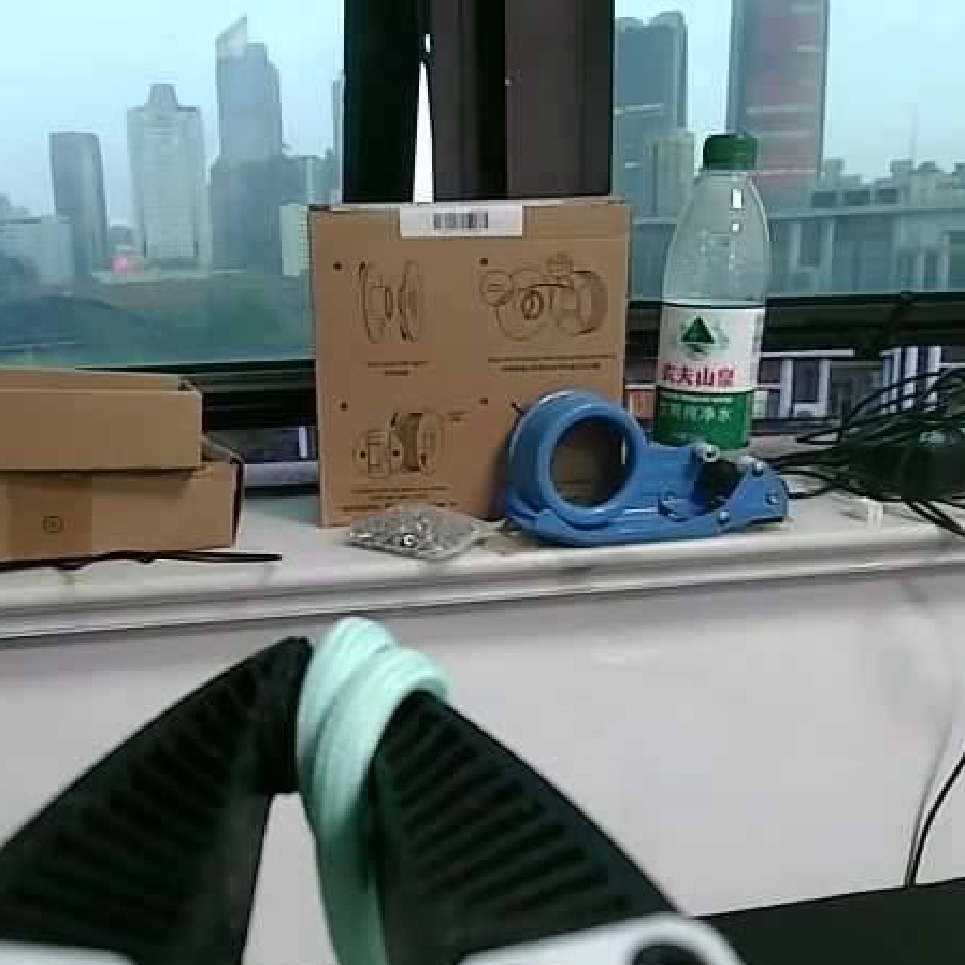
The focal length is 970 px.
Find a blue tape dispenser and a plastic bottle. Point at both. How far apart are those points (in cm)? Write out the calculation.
Blue tape dispenser: pixel (624, 469), depth ≈ 40.8 cm
Plastic bottle: pixel (716, 301), depth ≈ 41.7 cm
Offset in the image plane ≈ 8.3 cm
Depth offset = 41.7 - 40.8 = 0.9 cm
Straight-line distance = √(offset in the image plane² + depth offset²) = √(8.3² + 0.9²) = 8.3 cm
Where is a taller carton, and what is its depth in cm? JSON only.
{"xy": [469, 357], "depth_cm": 41.1}
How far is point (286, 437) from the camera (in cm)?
55.9
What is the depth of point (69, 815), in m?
0.10
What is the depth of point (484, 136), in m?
0.47
